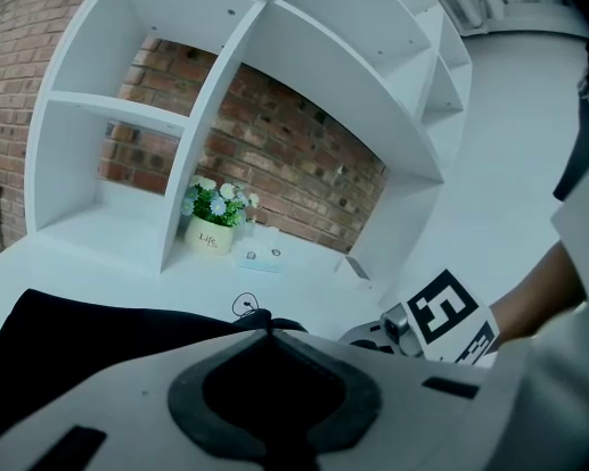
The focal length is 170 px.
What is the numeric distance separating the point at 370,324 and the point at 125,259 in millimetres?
399

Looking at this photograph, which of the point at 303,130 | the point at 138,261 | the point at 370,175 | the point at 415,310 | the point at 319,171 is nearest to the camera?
the point at 415,310

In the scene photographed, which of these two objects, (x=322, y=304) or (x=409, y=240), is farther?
(x=409, y=240)

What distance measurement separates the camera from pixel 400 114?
1.115 ft

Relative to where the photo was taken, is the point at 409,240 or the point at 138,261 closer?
the point at 138,261

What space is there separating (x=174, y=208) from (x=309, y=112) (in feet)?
1.773

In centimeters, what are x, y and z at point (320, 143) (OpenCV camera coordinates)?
(10.1, -33.5, 59.7)

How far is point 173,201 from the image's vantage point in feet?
0.718

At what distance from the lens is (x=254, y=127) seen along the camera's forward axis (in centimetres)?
48.5

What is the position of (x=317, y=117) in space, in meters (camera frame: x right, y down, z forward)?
(0.090, -0.416, 0.552)

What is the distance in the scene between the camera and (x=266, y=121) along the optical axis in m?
0.490

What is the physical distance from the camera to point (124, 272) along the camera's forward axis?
0.645 feet

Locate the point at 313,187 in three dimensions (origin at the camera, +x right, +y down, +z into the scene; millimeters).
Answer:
(76, -186, 657)

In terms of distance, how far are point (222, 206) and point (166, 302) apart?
223 mm

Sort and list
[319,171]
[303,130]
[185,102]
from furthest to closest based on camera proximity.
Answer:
[319,171]
[303,130]
[185,102]

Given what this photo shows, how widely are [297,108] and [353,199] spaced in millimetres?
440

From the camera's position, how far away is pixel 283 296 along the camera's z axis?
1.251 ft

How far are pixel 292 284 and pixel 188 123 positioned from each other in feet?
1.357

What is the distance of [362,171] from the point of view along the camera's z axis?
28.54 inches

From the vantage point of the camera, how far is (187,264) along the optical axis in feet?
1.011

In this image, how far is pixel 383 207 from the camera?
71.3 centimetres

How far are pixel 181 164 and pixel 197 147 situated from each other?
0.104m

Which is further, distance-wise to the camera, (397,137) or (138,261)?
(397,137)
